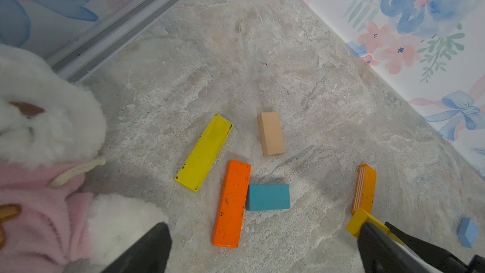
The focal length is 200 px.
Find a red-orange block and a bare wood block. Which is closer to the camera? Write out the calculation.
Red-orange block: at (227, 229), depth ≈ 22.3 cm
Bare wood block: at (268, 119), depth ≈ 29.0 cm
Compare the depths: 22.3 < 29.0
Answer: red-orange block
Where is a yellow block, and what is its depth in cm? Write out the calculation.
Pixel: (190, 177)
Opposite edges: (194, 146), (215, 158)
Size in the image = sqrt((215 - 194)^2 + (158 - 146)^2) = 24 px
Actual size ≈ 2.8 cm
Depth = focal length * actual size / size in the image = 200 * 2.8 / 24 = 23.3 cm
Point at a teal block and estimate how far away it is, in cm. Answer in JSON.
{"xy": [267, 197], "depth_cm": 25.5}
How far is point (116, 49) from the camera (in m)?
0.251
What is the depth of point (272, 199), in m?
0.257
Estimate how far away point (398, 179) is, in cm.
40.1
